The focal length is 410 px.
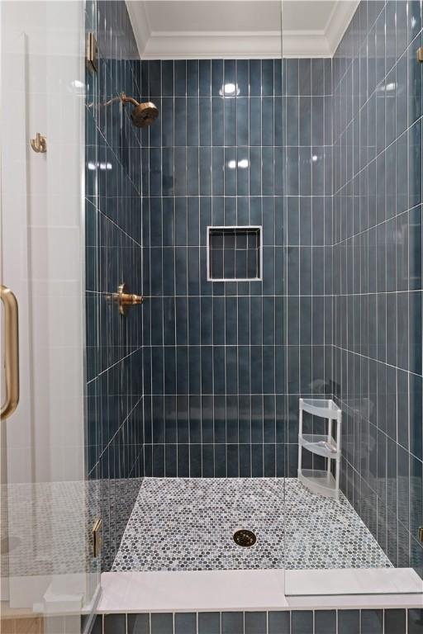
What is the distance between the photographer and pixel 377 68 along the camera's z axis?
4.22 feet

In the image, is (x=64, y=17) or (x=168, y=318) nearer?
(x=64, y=17)

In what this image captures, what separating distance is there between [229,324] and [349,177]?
122 cm

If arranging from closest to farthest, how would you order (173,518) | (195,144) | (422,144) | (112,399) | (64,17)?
(64,17) → (422,144) → (112,399) → (173,518) → (195,144)

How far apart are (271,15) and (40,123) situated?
1.77 m

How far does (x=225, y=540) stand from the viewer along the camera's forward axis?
5.45ft

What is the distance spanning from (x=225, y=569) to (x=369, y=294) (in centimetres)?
108

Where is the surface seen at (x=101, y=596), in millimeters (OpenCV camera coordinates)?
(-328, 832, 1227)

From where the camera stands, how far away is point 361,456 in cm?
131

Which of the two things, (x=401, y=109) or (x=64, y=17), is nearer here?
(x=64, y=17)

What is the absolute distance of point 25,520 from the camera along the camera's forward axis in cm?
87

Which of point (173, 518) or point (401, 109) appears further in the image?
point (173, 518)

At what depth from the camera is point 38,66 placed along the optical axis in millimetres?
918

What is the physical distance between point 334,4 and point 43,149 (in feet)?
3.32

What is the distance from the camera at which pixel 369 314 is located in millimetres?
1312

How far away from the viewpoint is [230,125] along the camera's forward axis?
7.61 ft

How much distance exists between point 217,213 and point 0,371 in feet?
5.79

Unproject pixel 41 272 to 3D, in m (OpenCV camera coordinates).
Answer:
(-0.40, -0.10, 0.96)

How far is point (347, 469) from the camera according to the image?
131 cm

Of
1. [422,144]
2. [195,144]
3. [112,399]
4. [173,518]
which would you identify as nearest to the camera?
[422,144]

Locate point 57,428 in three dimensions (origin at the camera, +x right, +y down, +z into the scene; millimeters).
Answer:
(-384, 277, 1026)

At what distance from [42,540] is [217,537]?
3.07 feet

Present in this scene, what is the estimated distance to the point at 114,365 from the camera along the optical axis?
157 centimetres
